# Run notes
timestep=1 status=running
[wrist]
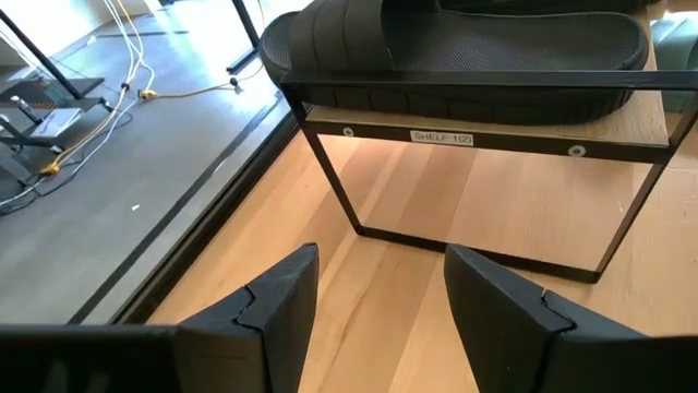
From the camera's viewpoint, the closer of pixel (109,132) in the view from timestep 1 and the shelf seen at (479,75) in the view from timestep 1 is the shelf seen at (479,75) in the view from timestep 1.
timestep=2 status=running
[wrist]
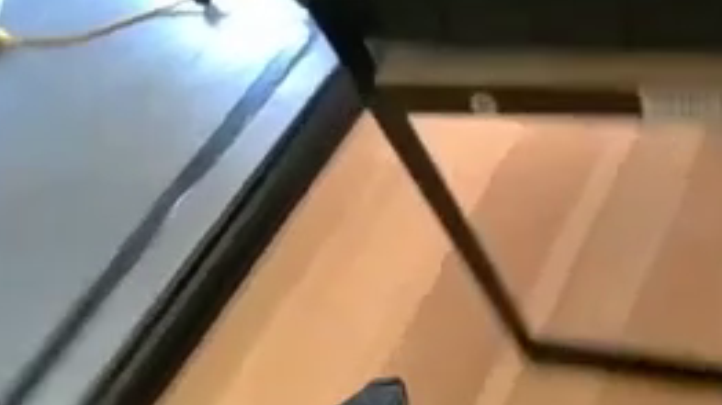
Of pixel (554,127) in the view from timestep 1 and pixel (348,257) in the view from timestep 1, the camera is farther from pixel (348,257) in the view from timestep 1.
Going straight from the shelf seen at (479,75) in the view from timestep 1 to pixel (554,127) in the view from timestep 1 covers 0.048 m.
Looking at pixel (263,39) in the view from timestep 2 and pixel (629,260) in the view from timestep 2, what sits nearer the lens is pixel (629,260) in the view from timestep 2.
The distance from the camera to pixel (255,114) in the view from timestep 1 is 2.252 m.
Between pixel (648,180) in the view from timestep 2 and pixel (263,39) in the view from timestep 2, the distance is 2.173 m.
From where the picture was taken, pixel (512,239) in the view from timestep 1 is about 0.304 m away.
